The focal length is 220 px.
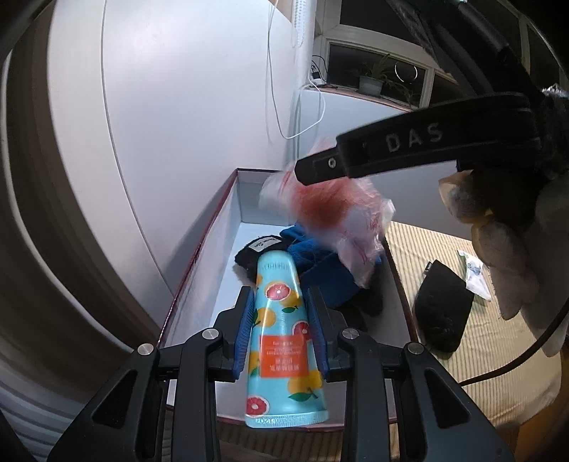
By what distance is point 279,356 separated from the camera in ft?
0.273

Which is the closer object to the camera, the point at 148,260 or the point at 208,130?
the point at 148,260

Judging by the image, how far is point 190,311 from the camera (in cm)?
17.3

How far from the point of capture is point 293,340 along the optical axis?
89 millimetres

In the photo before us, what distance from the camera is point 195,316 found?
0.608 ft

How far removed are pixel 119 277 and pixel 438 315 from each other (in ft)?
1.042

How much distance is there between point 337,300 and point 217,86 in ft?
0.807

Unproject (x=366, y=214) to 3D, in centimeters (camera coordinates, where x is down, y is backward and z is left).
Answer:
(-1.4, -13.4, -5.6)

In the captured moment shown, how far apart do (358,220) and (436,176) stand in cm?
69.6

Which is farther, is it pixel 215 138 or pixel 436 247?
pixel 436 247

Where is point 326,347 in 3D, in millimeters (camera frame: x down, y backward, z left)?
(41, -71, -17)

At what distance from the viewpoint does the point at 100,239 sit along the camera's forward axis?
9.0 centimetres

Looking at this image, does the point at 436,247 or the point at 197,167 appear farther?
the point at 436,247

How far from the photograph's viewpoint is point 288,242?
0.287 meters

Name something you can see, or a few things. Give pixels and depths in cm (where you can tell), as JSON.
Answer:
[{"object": "light blue hand cream tube", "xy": [282, 333], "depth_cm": 9.1}, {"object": "blue cloth", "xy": [320, 267]}, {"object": "black pouch", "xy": [440, 309], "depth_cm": 21.3}, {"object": "open box", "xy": [213, 256], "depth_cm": 23.6}, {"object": "small white packet", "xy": [474, 274]}, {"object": "white wall", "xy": [178, 124], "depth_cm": 14.7}]

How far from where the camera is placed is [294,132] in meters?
0.633

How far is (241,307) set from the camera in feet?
0.314

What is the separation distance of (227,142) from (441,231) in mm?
866
